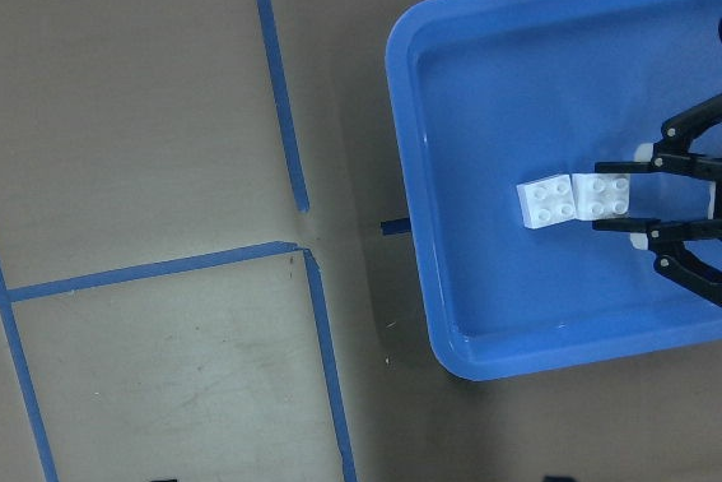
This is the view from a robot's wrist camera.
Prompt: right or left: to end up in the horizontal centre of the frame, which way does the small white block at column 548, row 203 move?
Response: left

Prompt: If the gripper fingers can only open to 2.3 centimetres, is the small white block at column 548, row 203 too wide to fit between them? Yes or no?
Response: yes

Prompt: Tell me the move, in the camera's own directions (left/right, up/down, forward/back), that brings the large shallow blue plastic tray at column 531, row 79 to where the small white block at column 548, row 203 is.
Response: 1.0 centimetres right, 8.8 centimetres down, 0.4 centimetres back

